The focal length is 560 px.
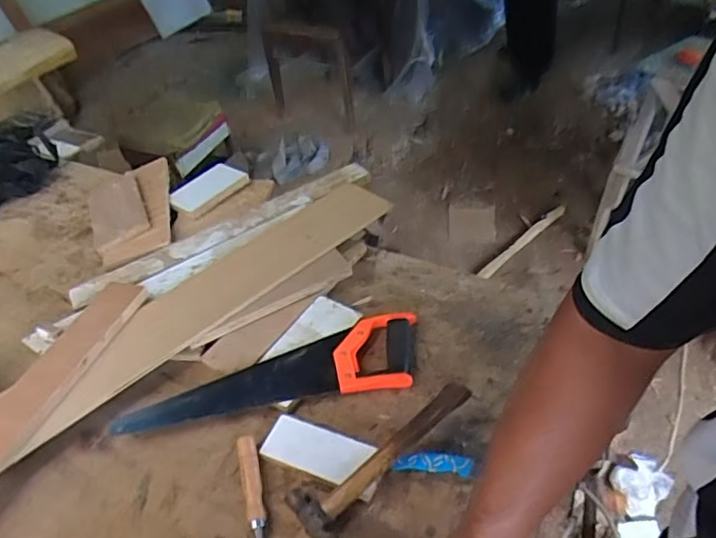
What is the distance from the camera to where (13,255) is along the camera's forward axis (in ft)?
3.569

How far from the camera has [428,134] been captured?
274.7 cm

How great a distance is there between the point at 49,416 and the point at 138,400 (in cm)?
11.5

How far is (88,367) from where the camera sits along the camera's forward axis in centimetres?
80.9

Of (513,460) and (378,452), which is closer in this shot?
(513,460)

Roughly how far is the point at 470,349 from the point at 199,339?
403mm

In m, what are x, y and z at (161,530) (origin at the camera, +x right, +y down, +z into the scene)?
(-0.233, 0.310, 0.664)

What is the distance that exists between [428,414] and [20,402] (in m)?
0.564

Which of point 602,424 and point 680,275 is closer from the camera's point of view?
point 680,275

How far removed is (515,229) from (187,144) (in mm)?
1279

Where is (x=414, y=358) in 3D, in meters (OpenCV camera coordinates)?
(0.082, 0.130, 0.815)

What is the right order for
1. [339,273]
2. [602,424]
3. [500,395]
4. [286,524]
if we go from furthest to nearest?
1. [339,273]
2. [500,395]
3. [286,524]
4. [602,424]

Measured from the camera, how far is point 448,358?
81.0 centimetres

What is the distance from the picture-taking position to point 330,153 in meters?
2.628

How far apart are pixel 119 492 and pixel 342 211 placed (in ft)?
1.874

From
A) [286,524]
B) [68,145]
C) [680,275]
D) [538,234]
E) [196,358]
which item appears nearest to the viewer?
[680,275]

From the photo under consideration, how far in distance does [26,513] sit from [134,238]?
499 millimetres

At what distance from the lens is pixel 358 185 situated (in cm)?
109.3

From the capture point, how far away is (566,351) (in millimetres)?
456

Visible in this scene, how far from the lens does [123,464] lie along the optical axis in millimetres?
732

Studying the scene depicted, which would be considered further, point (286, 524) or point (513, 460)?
point (286, 524)

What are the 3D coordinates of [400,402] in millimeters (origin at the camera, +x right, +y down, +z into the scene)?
(59, 183, 765)

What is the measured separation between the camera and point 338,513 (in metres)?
0.640
